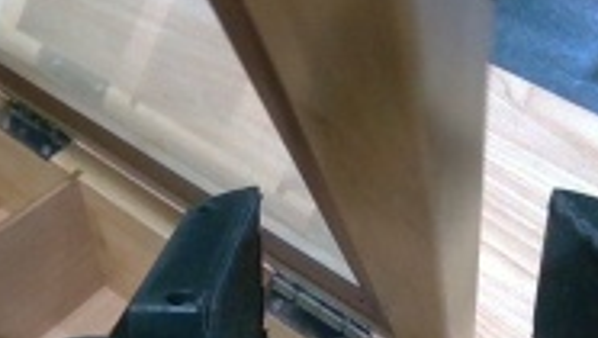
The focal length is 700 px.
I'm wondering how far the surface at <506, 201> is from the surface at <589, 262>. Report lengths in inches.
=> 11 inches.
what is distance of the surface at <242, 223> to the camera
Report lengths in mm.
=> 92 millimeters.
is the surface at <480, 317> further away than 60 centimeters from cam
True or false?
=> False.
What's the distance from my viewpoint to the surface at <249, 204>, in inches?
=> 4 inches.
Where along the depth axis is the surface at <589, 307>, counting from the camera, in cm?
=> 9 centimeters.
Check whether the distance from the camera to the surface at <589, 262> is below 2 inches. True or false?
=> False.
